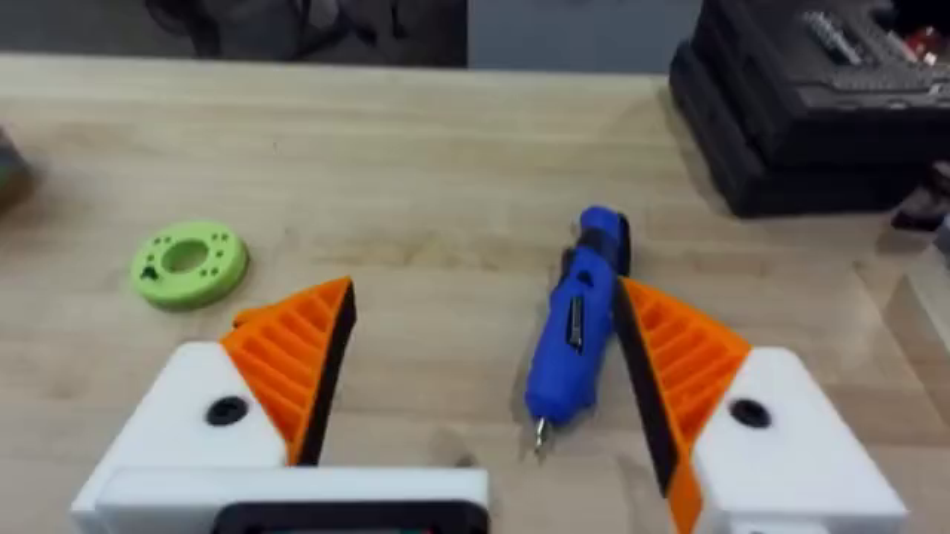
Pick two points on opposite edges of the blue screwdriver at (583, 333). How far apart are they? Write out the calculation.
True size ≈ 4.5 cm
Endpoints: (546, 324), (606, 339)
Size in pixels = √((606 - 546)² + (339 - 324)²) = 62 px
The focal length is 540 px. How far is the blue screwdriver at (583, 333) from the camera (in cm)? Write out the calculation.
Distance from the camera = focal length · true size / size in pixels = 540 · 4.5 / 62 = 39.2 cm
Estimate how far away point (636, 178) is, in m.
0.554
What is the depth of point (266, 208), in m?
0.524
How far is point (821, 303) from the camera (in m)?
0.458
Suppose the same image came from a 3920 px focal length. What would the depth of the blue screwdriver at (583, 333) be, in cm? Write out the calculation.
Distance from the camera = focal length · true size / size in pixels = 3920 · 4.5 / 62 = 284.5 cm
